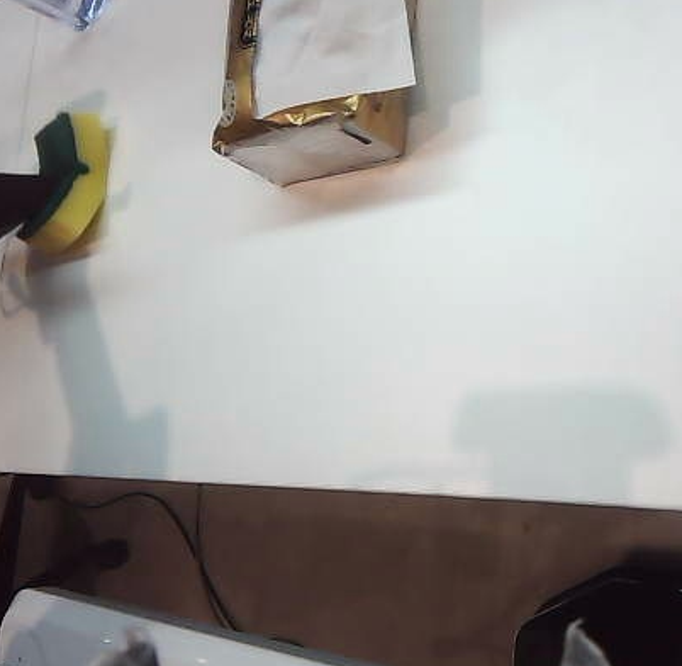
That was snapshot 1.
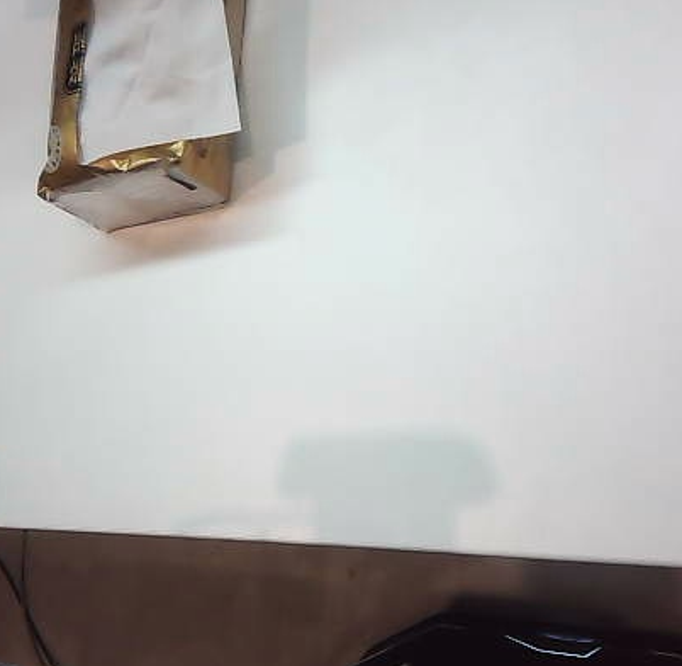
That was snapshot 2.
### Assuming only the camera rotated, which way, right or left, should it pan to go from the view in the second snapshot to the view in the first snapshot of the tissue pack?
left

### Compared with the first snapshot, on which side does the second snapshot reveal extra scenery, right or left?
right

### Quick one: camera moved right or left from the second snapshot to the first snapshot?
left

